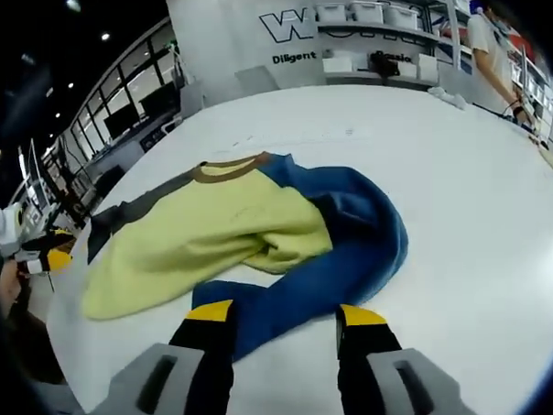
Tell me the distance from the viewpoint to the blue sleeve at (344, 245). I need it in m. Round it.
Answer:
0.15 metres.
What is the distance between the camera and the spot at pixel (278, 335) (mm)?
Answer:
120 millimetres.
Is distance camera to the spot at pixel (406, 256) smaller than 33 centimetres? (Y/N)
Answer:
Y.
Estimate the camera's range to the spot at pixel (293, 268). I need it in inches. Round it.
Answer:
6 inches.
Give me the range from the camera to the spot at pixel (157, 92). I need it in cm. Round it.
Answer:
239 centimetres.
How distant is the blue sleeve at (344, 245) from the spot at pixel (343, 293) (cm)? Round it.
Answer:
4 centimetres.
